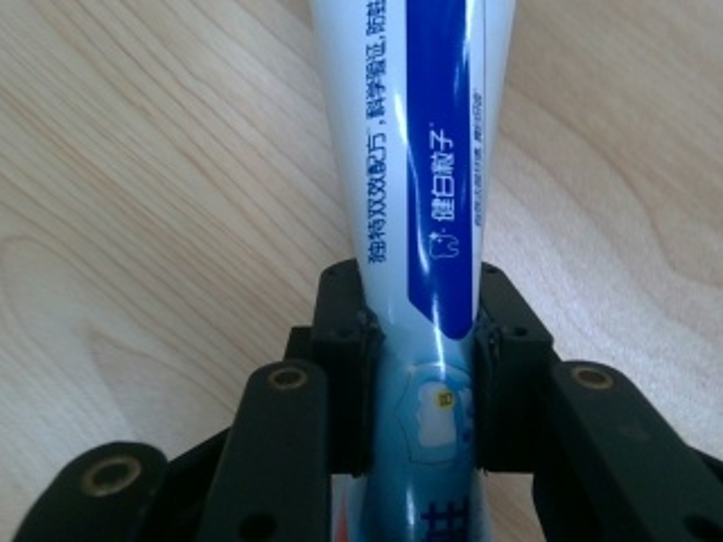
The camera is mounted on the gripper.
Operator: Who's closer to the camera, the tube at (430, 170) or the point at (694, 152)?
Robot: The tube at (430, 170)
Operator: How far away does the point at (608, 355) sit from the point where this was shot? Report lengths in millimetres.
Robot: 126 millimetres
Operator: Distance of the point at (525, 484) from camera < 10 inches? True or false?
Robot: True
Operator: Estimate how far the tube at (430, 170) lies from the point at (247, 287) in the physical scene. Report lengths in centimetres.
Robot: 7.7 centimetres
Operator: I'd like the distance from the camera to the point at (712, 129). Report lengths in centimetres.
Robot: 13.2 centimetres
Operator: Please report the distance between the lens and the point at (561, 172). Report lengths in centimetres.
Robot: 13.5 centimetres
